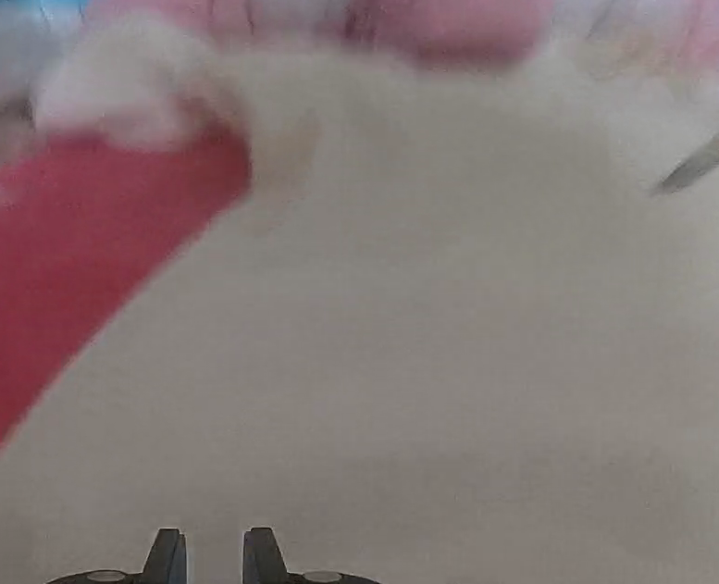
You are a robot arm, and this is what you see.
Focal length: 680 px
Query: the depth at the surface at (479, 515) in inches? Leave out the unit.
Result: 7.2
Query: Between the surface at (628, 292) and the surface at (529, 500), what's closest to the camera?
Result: surface at (529, 500)
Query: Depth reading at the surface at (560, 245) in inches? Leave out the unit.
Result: 10.1
